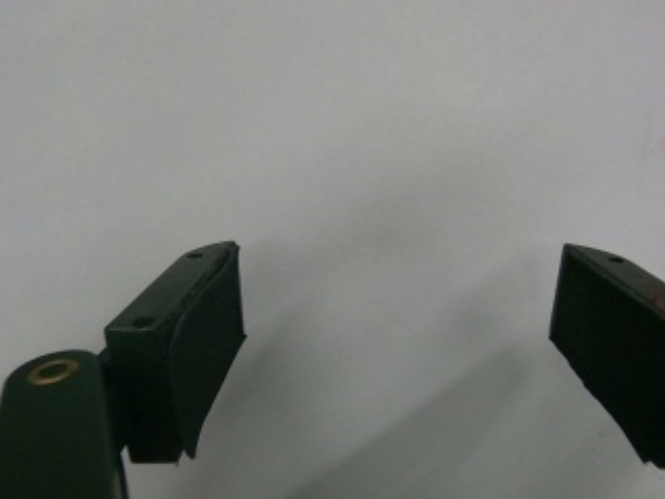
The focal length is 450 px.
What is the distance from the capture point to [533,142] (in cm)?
13.8

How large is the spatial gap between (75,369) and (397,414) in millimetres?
73

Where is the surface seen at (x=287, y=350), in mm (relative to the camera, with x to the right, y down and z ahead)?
(-11, 26, 116)

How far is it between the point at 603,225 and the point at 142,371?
125 mm

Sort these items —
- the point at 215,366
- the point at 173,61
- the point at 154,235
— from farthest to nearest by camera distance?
the point at 173,61 > the point at 154,235 > the point at 215,366

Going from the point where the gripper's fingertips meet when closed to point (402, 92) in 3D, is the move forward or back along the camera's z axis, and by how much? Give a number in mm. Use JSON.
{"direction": "forward", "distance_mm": 33}

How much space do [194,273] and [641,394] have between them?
0.078 m

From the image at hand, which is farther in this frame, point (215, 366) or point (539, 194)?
point (539, 194)

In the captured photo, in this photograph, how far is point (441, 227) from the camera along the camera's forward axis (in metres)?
0.128

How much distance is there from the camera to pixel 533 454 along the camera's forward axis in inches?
4.12

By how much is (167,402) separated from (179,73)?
0.389 ft

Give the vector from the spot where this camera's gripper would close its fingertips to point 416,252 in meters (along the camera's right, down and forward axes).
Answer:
(0.009, -0.007, 0.012)

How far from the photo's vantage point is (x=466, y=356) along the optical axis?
4.50 inches

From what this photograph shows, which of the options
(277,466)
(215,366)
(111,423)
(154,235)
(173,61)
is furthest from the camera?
(173,61)

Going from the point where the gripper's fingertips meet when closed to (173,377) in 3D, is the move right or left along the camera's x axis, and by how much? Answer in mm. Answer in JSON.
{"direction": "left", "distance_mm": 38}

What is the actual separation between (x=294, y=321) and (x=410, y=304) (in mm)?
31

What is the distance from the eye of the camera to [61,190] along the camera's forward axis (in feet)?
0.444

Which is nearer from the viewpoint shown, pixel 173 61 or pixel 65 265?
pixel 65 265

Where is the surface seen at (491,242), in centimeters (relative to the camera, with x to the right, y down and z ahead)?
(4.5, -0.2, 12.6)

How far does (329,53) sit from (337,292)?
0.276ft

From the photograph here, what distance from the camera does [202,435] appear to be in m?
0.110

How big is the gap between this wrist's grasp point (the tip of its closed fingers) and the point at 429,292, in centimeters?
1.4

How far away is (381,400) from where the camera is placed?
0.111m

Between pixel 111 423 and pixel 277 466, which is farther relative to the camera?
pixel 277 466

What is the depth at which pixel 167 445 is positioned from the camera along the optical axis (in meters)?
0.070

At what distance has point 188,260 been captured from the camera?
88mm

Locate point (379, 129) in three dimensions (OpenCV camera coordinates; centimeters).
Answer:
(1.5, -3.7, 14.1)
